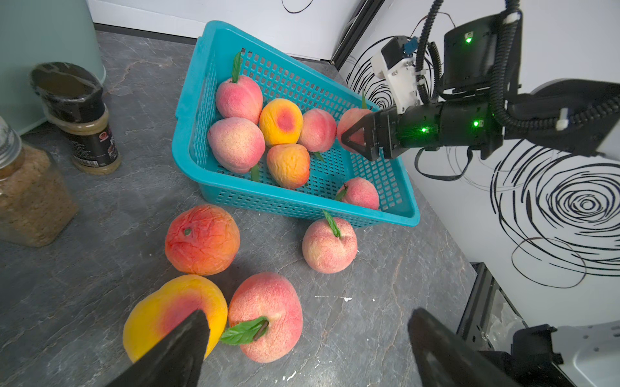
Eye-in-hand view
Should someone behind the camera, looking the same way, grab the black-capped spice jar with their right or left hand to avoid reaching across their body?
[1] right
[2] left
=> 2
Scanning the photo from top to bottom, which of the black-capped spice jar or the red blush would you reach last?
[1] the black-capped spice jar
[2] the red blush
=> 2
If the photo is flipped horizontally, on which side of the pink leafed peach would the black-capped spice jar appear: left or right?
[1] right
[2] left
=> 1
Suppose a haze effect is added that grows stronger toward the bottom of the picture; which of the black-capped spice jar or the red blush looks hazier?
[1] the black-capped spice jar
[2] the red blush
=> 2
